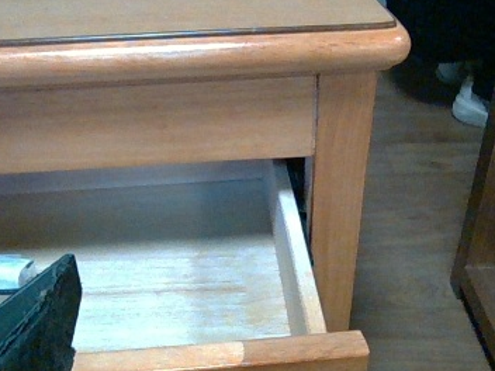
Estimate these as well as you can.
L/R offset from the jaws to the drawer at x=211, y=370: 26 mm to the left
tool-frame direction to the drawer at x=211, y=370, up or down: down
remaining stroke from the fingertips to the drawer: 79 mm
